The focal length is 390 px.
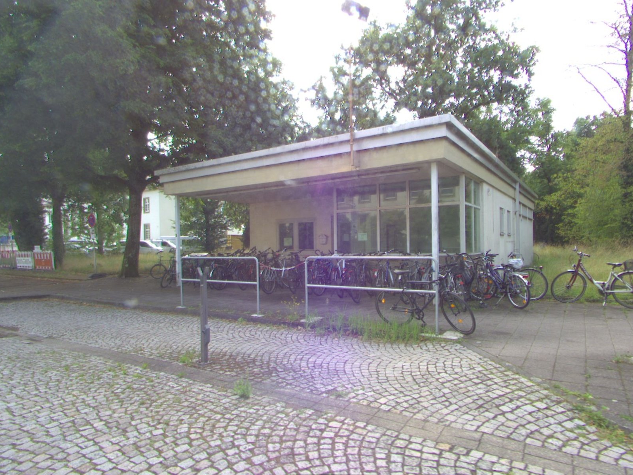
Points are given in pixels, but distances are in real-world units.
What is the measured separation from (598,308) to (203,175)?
35.0ft

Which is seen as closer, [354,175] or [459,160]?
[459,160]

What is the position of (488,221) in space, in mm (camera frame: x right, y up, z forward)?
(5249, 462, 11723)

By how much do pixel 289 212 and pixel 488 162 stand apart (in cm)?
746

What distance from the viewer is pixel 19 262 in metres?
25.1

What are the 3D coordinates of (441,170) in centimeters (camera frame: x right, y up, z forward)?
(303, 155, 936)

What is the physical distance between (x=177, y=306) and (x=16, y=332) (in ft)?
10.1

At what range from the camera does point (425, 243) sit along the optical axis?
14.6 m

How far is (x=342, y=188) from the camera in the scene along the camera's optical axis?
1179 centimetres

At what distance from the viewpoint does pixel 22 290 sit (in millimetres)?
13723

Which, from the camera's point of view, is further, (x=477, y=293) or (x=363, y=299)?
(x=363, y=299)

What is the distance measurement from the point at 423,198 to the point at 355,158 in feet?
21.5

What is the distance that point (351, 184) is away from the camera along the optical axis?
11.4 m

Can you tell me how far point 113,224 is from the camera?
3675cm

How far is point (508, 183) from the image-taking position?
1443 cm

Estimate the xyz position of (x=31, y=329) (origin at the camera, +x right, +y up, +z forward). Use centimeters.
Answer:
(-593, -184, 819)

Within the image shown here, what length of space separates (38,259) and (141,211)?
11.0m

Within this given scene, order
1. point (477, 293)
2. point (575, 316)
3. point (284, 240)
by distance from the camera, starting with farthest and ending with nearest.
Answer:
point (284, 240)
point (477, 293)
point (575, 316)

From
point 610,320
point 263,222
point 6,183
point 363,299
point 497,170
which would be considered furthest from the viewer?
point 6,183

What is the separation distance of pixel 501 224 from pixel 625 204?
13587mm

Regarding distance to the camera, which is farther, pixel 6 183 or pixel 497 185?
pixel 6 183

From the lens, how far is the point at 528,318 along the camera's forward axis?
22.3ft

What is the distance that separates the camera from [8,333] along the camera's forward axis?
26.1 feet
